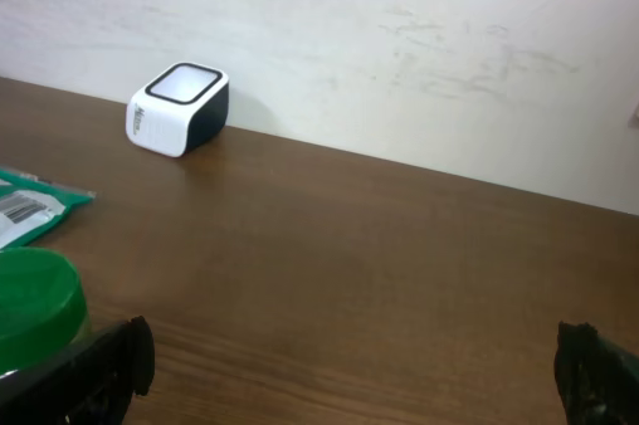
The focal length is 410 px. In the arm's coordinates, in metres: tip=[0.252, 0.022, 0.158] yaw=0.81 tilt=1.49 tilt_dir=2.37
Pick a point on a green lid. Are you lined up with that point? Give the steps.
Green lid: pixel (14, 301)
Going straight down, the gripper lands: below the image
Gap right in the image ≈ -0.145 m
Gap up in the image ≈ 0.076 m
Image right, in the arm's axes = (cos(yaw), sin(yaw)) = (cos(0.81), sin(0.81)) = (0.689, 0.724)
Image up, in the arm's axes = (-sin(yaw), cos(yaw)) = (-0.724, 0.689)
Move = gap right * image right + gap up * image up = -0.145 * (0.689, 0.724) + 0.076 * (-0.724, 0.689) = (-0.155, -0.053) m
Target = tip + move = (0.252, 0.022) + (-0.155, -0.053) = (0.097, -0.031) m
Length of the move = sqrt((-0.155)^2 + (-0.053)^2) = 0.164 m
Lined up (within 0.02 m)? 0.164 >= 0.02, so no
